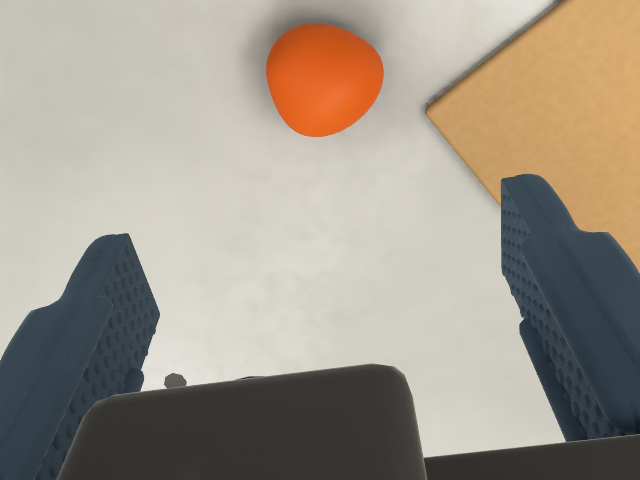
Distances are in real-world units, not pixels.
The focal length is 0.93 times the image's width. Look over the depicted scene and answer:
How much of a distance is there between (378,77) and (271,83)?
2.18 inches

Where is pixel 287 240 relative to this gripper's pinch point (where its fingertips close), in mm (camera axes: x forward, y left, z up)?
(249, 22, 2)

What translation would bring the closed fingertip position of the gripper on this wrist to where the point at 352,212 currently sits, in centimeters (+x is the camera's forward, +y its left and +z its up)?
(23.8, -2.2, 2.1)

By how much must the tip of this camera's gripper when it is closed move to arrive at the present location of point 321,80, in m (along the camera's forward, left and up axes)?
(0.135, -0.001, 0.081)

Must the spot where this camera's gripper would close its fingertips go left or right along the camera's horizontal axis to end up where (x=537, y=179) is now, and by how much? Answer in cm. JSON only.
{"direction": "right", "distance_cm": 5.2}

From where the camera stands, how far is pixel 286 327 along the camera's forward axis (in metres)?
0.449

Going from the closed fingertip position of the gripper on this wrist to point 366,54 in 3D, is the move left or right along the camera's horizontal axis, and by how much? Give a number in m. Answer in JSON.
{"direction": "right", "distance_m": 0.024}

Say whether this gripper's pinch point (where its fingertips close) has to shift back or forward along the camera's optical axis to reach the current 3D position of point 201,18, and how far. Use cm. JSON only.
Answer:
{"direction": "forward", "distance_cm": 17.2}

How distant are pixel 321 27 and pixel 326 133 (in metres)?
0.054

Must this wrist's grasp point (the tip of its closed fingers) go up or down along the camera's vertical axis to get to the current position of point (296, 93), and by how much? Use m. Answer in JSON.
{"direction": "up", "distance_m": 0.076}

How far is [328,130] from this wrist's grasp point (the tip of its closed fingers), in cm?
16.9

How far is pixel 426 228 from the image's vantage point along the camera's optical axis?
0.403 m

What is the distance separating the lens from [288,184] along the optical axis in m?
0.385

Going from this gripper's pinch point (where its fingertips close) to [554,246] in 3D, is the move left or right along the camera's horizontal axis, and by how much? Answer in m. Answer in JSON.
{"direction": "right", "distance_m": 0.047}

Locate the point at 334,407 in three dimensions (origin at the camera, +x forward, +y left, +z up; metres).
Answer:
(0.052, -0.001, -0.014)

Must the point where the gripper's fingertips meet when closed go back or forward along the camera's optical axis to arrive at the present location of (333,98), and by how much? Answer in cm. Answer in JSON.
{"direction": "forward", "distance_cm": 13.7}

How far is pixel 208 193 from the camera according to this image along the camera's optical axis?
1.274ft

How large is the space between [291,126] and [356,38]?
0.056 meters

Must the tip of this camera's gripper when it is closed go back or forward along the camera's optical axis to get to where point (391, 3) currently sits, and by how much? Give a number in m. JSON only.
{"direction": "forward", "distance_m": 0.168}

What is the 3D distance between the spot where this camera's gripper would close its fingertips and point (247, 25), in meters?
0.216
